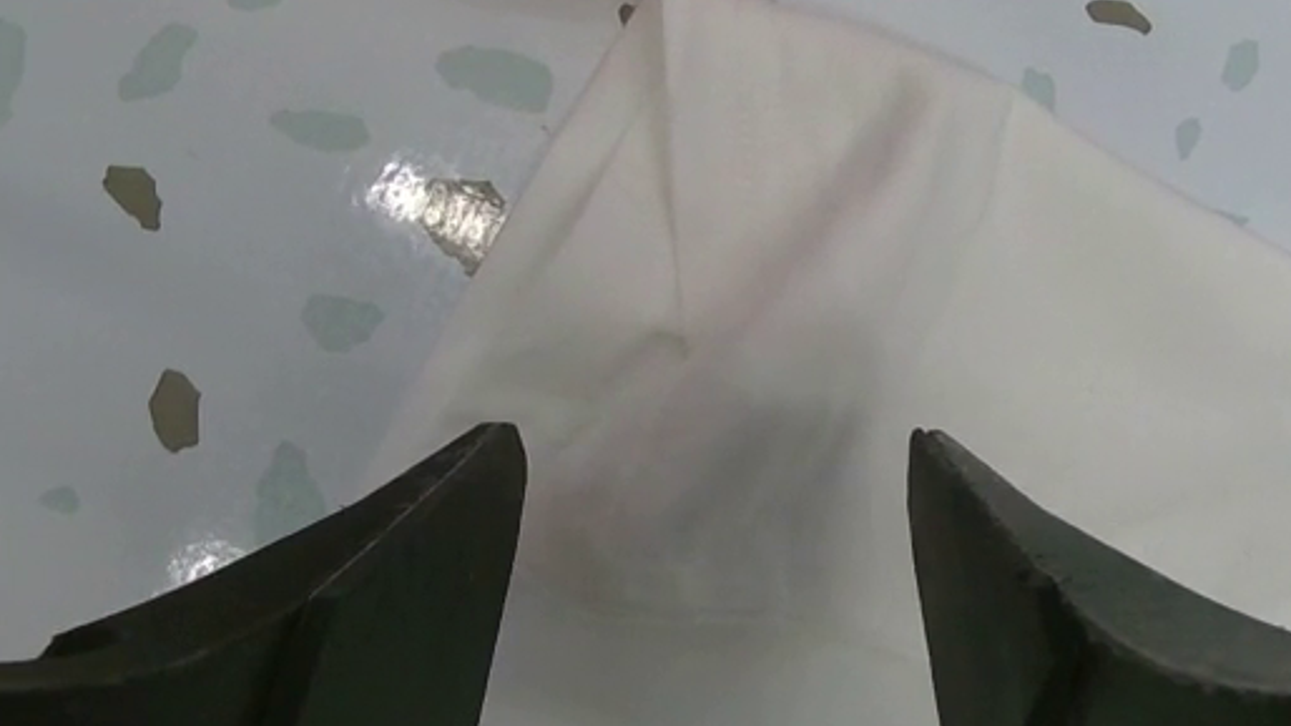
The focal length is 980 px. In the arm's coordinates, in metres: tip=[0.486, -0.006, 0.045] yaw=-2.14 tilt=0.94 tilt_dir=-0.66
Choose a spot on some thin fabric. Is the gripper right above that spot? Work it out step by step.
Thin fabric: pixel (797, 244)
Going straight down, the gripper lands at: (698, 441)
Error right in the image ~ 0.019 m
Error up in the image ~ 0.036 m
Image right, in the arm's axes = (cos(yaw), sin(yaw)) = (cos(-2.14), sin(-2.14)) = (-0.539, -0.842)
Image up, in the arm's axes = (-sin(yaw), cos(yaw)) = (0.842, -0.539)
Move = error right * image right + error up * image up = 0.019 * (-0.539, -0.842) + 0.036 * (0.842, -0.539) = (0.020, -0.035) m
Target = tip + move = (0.486, -0.006) + (0.020, -0.035) = (0.506, -0.041) m
Distance to move = sqrt(0.020**2 + (-0.035)**2) = 0.040 m
Lined up (within 0.02 m)? 0.040 >= 0.02, so no
